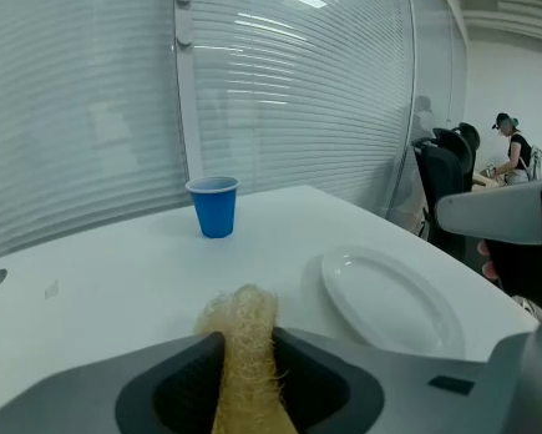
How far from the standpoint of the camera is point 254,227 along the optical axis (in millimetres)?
293

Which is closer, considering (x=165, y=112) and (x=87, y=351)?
(x=87, y=351)

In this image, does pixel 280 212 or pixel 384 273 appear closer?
pixel 384 273

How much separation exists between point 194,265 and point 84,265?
0.546 ft

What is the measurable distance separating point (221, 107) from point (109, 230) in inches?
13.53

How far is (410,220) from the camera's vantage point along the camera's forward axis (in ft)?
5.066

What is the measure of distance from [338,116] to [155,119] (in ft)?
1.790

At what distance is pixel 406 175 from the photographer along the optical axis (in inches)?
41.13

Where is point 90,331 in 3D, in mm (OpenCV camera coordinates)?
(-165, 104, 107)

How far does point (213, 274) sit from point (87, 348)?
147 millimetres

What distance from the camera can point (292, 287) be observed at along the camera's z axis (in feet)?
0.624

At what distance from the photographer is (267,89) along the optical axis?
0.425 m

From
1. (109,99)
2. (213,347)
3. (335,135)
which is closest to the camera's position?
(213,347)

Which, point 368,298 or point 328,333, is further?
point 368,298

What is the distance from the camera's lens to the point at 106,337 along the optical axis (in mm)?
107

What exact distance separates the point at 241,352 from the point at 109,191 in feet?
1.332

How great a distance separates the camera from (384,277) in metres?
0.210

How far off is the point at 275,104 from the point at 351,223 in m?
0.350

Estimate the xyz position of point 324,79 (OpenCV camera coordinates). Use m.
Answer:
(0.169, -0.410, 0.501)

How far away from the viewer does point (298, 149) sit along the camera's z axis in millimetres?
554

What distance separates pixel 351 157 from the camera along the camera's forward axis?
718mm

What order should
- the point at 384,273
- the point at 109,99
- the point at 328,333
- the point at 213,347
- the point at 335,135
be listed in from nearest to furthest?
the point at 213,347, the point at 328,333, the point at 384,273, the point at 109,99, the point at 335,135

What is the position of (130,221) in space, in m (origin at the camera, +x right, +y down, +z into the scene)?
(-0.257, 0.003, 0.287)
